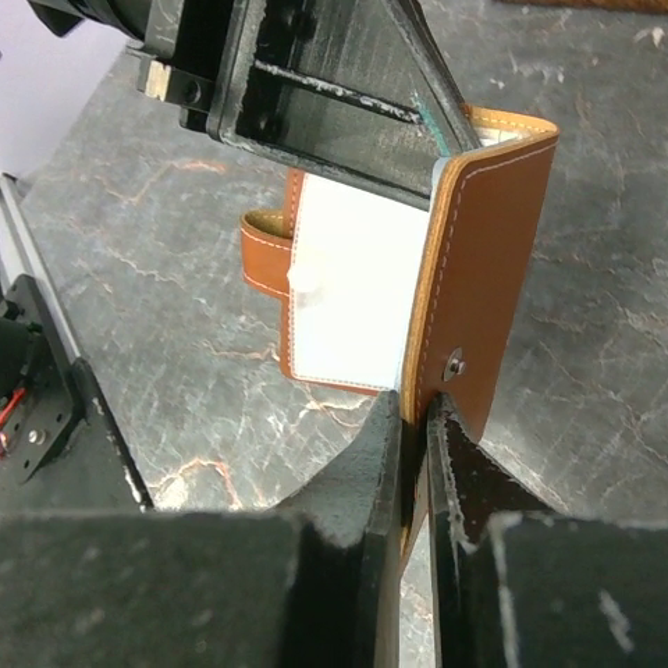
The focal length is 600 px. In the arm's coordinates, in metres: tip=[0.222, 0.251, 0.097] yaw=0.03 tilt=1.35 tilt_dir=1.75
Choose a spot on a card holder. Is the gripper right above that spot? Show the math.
Card holder: at (419, 295)
Where the gripper would land: (545, 465)
Gap right in the image ≈ 0.024 m (measured parallel to the ground, though from here the point appears left of the landing spot)
Gap up in the image ≈ 0.006 m
Image right, in the arm's axes = (cos(yaw), sin(yaw)) = (cos(0.03), sin(0.03)) = (1.000, 0.030)
Image up, in the arm's axes = (-sin(yaw), cos(yaw)) = (-0.030, 1.000)
Move = gap right × image right + gap up × image up = 0.024 × (1.000, 0.030) + 0.006 × (-0.030, 1.000) = (0.024, 0.007) m
New position = tip + move = (0.222, 0.251) + (0.024, 0.007) = (0.246, 0.258) m
Distance to move = √(0.024² + 0.007²) = 0.025 m
Lined up (within 0.02 m)? 0.025 ≥ 0.02, so no
